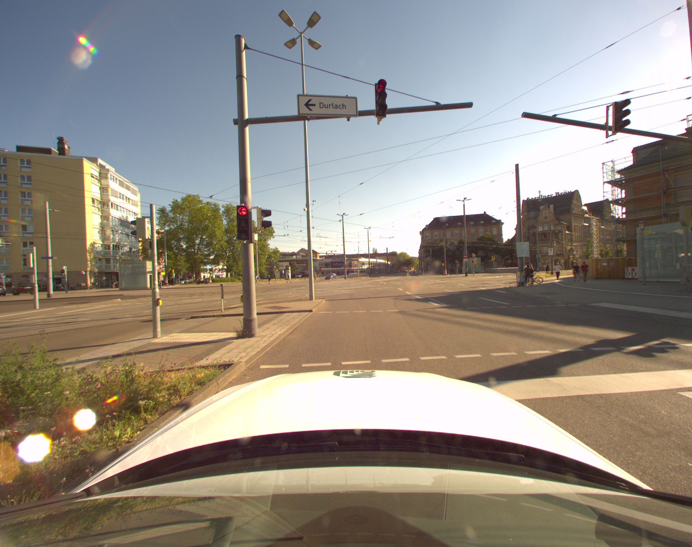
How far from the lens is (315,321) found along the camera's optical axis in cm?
835

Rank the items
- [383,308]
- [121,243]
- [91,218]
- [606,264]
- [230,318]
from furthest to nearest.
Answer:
[121,243]
[91,218]
[606,264]
[383,308]
[230,318]

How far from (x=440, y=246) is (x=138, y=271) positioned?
235 feet

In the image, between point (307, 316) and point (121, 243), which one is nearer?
point (307, 316)

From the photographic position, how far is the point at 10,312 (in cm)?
1415

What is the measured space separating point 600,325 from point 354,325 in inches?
268

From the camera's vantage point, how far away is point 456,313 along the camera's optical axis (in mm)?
9485

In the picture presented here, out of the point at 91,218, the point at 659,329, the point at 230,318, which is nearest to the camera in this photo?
the point at 659,329

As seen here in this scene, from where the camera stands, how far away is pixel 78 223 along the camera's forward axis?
44.9 m

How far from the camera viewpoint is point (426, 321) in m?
8.14

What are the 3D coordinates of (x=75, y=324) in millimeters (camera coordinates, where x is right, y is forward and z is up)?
(-10079, 9481, -1894)

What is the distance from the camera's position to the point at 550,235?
78583 millimetres

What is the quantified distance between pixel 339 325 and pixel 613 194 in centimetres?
3406

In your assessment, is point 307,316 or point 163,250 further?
point 163,250

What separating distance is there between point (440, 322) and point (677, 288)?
16981mm

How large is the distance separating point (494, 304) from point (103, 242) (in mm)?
66123

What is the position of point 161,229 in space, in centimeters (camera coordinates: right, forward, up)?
(-4041, 5510, 889)

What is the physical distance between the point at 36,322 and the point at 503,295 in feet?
75.3

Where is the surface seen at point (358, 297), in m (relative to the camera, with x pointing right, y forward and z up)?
(0.44, 15.94, -1.56)

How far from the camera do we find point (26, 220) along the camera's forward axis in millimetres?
43074

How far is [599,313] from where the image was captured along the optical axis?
926 centimetres

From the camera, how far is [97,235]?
48487mm

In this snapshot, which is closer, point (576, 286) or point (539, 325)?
point (539, 325)
